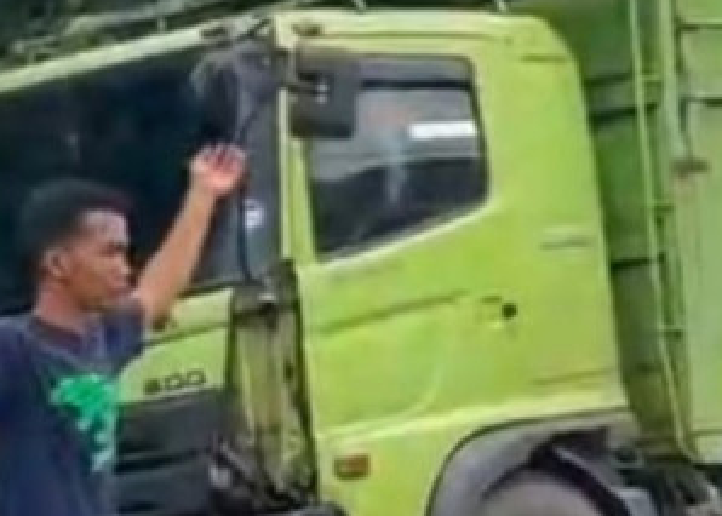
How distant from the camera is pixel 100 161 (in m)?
11.9

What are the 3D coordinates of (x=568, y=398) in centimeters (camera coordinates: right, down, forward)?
(70, 48, 1205)

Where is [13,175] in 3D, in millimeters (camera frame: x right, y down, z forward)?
(-1187, -281, 12157)

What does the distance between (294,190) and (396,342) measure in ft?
2.05

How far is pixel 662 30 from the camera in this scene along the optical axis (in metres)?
12.3

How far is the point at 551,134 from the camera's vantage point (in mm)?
12182

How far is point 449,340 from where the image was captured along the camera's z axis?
11.7 metres

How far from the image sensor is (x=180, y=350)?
37.3 feet

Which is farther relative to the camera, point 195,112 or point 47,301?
point 195,112

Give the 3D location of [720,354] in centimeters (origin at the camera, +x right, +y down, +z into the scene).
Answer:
(126, 34, 1244)

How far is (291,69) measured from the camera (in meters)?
11.2

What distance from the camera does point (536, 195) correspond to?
475 inches

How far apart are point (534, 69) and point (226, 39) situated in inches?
53.2

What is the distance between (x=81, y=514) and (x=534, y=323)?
5.47 metres

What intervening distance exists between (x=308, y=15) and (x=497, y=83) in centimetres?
80

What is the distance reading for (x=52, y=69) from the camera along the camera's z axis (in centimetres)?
1210

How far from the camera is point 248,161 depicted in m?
11.2

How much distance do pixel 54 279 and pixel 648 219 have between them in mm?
5769

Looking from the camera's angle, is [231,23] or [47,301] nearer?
[47,301]

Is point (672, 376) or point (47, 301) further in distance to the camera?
point (672, 376)

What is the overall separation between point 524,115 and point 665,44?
0.57 meters
